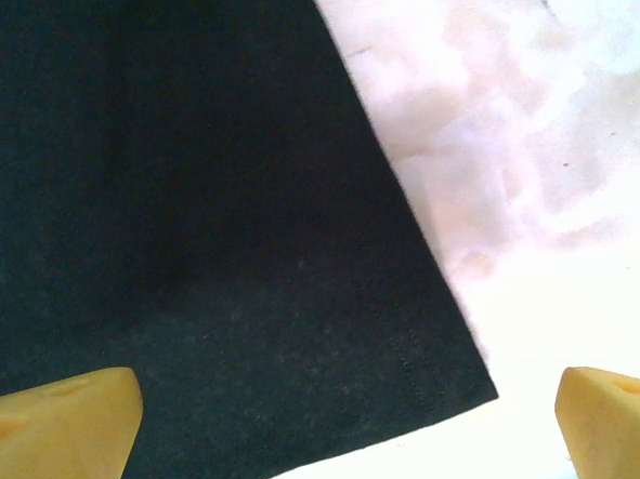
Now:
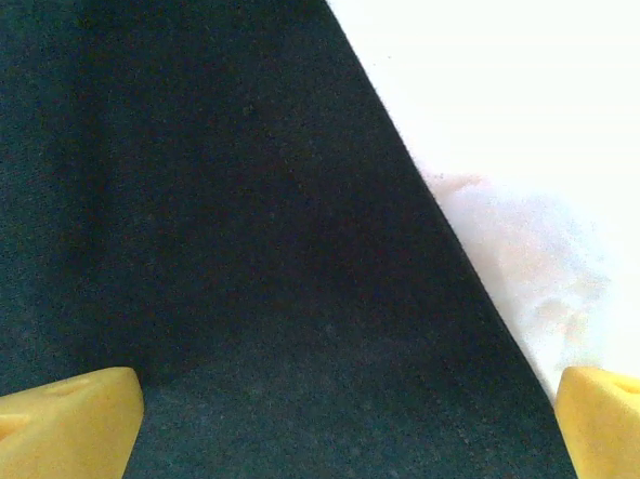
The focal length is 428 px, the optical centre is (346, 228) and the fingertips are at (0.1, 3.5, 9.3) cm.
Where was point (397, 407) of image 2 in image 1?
[351, 332]
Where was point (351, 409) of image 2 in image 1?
[314, 332]
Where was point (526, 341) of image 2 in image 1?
[454, 282]
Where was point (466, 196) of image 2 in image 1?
[416, 160]
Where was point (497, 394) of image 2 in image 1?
[430, 324]
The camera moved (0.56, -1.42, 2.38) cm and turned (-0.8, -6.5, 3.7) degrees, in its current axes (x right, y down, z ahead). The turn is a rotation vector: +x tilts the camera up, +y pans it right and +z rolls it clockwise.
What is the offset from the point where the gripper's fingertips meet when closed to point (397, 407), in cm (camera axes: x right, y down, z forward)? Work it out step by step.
In image 1: (351, 332)
Lens distortion: small
With the camera's turn undone = (351, 332) rotated by (0.8, 6.5, -3.7) degrees = (406, 324)
Disparity in y = 324 − 407 = -83 px
Pixels from centre = 324 − 228 = 96 px
Depth = (focal length × move down − pixels from centre × move ahead) / disparity = (428 × (-1.42) − 96 × 2.38) / (-83) = (-607.76 − 228.48) / (-83) = -836.24 / (-83) = 10.1 cm
Right of the camera = (x − centre x) × depth / focal length = (397 − 346) × 10.1 / 428 = 1.2 cm
Down from the camera = (y − centre y) × depth / focal length = (407 − 228) × 10.1 / 428 = 4.2 cm
Offset = (right, down, depth) − fingertips = (1.2, 4.2, 10.1) − (0.1, 3.5, 9.3) = (1.1, 0.7, 0.8) cm
If I closed now, would that point be between the fingertips? maybe
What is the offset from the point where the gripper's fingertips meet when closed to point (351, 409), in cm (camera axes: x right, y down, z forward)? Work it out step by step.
In image 1: (314, 332)
Lens distortion: small
With the camera's turn undone = (314, 332) rotated by (0.8, 6.5, -3.7) degrees = (369, 326)
Disparity in y = 326 − 409 = -83 px
Pixels from centre = 326 − 228 = 98 px
Depth = (focal length × move down − pixels from centre × move ahead) / disparity = (428 × (-1.42) − 98 × 2.38) / (-83) = (-607.76 − 233.24) / (-83) = -841 / (-83) = 10.1 cm
Right of the camera = (x − centre x) × depth / focal length = (351 − 346) × 10.1 / 428 = 0.1 cm
Down from the camera = (y − centre y) × depth / focal length = (409 − 228) × 10.1 / 428 = 4.3 cm
Offset = (right, down, depth) − fingertips = (0.1, 4.3, 10.1) − (0.1, 3.5, 9.3) = (0.0, 0.8, 0.8) cm
If I closed now, would that point be between the fingertips? maybe
